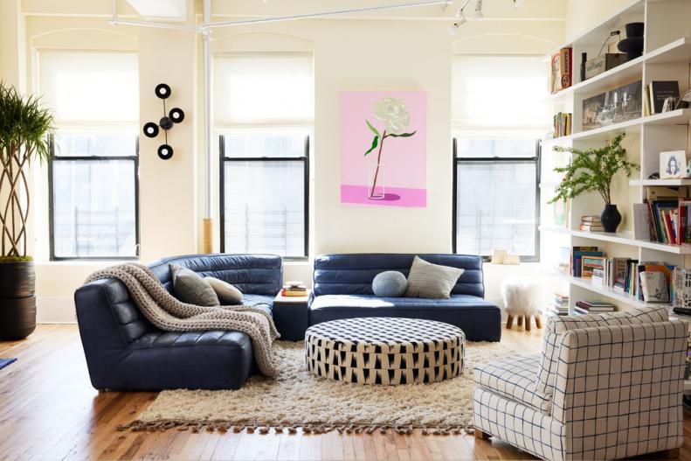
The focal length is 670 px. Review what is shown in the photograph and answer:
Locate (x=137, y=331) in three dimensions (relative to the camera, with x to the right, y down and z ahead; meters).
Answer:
(-1.46, 0.70, 4.68)

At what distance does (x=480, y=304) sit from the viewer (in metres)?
6.12

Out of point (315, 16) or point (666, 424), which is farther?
point (315, 16)

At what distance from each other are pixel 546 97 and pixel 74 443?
4.91 metres

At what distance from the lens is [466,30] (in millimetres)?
7211

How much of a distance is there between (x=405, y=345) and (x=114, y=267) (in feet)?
7.14

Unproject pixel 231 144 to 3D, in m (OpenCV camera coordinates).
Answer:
(-1.26, -0.95, 7.38)

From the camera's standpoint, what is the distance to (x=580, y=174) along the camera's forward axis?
5.77 meters

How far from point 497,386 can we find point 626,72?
2798 mm

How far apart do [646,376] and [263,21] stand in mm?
4687

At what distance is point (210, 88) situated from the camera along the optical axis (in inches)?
279

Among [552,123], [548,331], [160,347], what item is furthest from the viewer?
[552,123]

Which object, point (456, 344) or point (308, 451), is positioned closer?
point (308, 451)

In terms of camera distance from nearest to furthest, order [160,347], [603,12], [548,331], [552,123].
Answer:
[548,331]
[160,347]
[603,12]
[552,123]

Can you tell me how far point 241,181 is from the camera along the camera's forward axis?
7391mm

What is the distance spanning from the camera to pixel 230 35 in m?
7.13

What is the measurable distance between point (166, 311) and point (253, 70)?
10.5 ft

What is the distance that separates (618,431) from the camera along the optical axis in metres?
3.26

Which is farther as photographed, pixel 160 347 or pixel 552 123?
pixel 552 123

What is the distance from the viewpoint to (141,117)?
695cm

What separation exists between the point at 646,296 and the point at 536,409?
1678mm

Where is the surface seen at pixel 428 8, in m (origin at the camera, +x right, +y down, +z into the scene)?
(0.87, -2.33, 7.02)

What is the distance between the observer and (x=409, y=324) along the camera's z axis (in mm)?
5266
